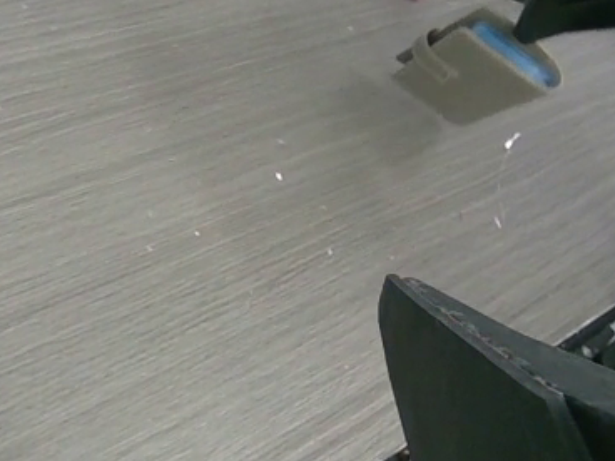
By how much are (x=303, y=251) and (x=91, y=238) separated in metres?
0.143

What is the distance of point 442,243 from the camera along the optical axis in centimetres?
54.8

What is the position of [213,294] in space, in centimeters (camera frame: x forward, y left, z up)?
(43.9, 5.8, -3.9)

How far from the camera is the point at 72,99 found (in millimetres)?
448

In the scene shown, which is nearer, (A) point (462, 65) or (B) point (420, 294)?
(B) point (420, 294)

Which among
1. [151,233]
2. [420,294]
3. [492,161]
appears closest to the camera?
[420,294]

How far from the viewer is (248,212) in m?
0.476

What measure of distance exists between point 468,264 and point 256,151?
17.7 cm

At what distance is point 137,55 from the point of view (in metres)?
0.488

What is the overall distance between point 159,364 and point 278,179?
6.28 inches

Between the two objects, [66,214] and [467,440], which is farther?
[66,214]

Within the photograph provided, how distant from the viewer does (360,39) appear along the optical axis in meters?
0.603

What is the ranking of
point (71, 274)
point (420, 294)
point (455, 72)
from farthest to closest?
1. point (455, 72)
2. point (71, 274)
3. point (420, 294)

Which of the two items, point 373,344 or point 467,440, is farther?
point 373,344

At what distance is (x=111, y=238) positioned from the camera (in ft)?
1.381

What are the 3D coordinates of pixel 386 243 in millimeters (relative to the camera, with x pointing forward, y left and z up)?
(523, -53, -8)

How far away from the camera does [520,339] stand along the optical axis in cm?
11.3

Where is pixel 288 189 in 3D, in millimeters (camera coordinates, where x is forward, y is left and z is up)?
(501, 15, 28)

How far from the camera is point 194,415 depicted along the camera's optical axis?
40.3cm

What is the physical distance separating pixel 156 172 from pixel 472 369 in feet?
1.210

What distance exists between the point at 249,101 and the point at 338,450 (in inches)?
9.57

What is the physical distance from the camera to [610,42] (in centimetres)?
77.8

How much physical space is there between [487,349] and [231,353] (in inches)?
13.18
